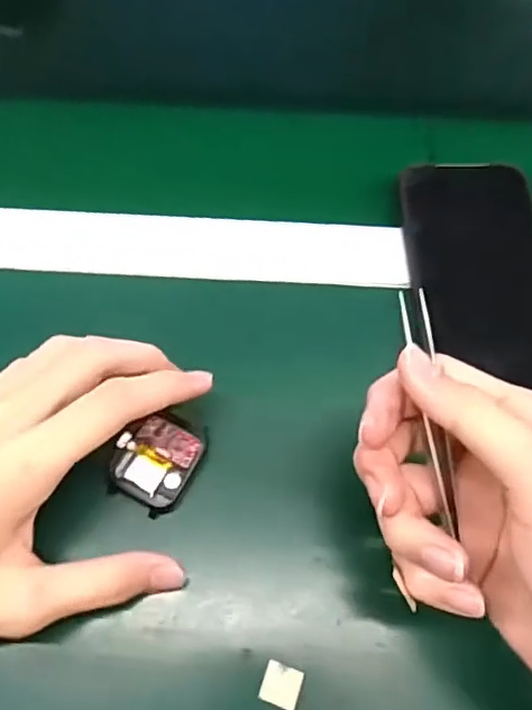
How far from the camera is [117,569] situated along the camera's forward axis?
0.271 meters

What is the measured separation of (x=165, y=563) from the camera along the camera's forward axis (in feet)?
0.931

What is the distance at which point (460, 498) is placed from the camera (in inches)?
10.34

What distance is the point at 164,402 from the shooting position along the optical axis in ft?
0.910

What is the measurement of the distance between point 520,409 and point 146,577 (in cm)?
16.7

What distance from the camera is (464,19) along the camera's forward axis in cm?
146.1

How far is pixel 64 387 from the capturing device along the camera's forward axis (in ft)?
0.883

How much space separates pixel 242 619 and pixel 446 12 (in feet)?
5.118

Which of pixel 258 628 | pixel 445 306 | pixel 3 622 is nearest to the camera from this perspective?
pixel 3 622

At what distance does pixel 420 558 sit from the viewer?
23.5cm

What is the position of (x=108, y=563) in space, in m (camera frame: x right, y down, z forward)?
(-0.066, 0.087, 0.269)

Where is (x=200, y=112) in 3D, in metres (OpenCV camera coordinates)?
(-0.130, -0.481, 1.241)

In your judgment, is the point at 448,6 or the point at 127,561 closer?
the point at 127,561

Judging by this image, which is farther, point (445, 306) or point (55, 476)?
point (445, 306)

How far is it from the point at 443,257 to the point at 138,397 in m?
0.189

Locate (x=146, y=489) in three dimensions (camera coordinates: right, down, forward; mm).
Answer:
(-56, 63, 302)

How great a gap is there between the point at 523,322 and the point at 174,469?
0.199 m

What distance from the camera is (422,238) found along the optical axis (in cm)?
36.4

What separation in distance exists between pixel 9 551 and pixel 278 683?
0.415 ft

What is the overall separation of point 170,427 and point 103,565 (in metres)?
0.073

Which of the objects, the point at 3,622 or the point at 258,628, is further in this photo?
the point at 258,628

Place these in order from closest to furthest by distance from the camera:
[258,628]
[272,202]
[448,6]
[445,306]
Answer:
[258,628] < [445,306] < [272,202] < [448,6]

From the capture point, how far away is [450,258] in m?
0.354
